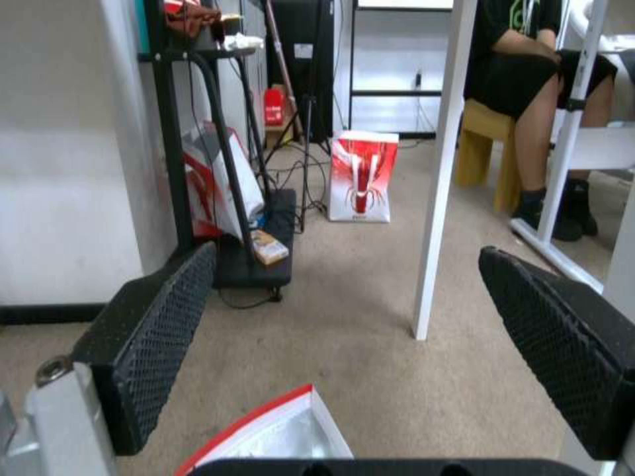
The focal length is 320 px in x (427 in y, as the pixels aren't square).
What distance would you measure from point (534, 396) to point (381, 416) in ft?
1.187

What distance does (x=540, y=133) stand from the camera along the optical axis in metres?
1.339

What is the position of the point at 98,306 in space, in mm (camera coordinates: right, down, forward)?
(-653, 150, 931)

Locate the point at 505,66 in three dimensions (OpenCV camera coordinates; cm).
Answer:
(83.9, -58.4, 143.6)

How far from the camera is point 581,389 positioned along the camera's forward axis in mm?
77

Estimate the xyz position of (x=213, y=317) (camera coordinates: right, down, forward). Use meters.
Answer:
(-0.322, 0.179, 0.972)

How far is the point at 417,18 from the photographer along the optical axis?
2.563 metres

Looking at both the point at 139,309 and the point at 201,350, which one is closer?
the point at 139,309

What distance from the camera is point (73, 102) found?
0.756m

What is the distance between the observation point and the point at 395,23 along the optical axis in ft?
8.426

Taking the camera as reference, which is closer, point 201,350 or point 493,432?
point 493,432

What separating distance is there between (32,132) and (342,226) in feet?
3.501

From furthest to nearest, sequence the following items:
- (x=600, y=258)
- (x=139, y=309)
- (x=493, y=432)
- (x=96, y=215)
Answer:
1. (x=600, y=258)
2. (x=96, y=215)
3. (x=493, y=432)
4. (x=139, y=309)

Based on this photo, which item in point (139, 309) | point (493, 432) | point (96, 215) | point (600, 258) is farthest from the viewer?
point (600, 258)

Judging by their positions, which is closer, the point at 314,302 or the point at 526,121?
the point at 314,302

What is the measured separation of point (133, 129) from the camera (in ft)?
2.841

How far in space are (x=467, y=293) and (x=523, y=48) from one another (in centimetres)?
94.8

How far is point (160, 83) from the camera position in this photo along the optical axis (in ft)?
2.830

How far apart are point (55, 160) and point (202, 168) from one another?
0.361 meters

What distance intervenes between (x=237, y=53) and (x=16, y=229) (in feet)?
2.309

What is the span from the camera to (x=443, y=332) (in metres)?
0.913

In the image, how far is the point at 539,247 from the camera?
1.273 meters

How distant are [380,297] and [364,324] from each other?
0.433ft
